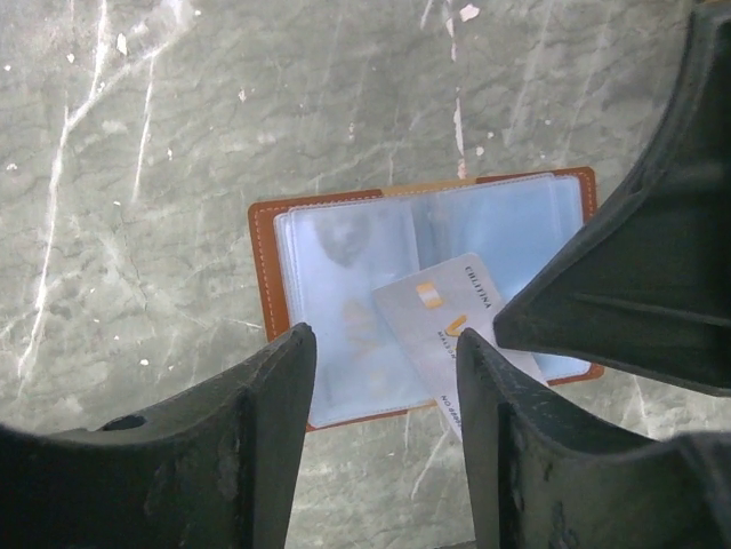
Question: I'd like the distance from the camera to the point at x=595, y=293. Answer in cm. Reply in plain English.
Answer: The range from the camera to the point at x=595, y=293 is 15.0 cm.

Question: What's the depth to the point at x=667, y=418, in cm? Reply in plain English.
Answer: The camera's distance to the point at x=667, y=418 comes out to 25.1 cm.

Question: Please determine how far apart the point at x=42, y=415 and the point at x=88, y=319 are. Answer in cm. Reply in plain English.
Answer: In the real scene, the point at x=42, y=415 and the point at x=88, y=319 are separated by 4.6 cm, point to point.

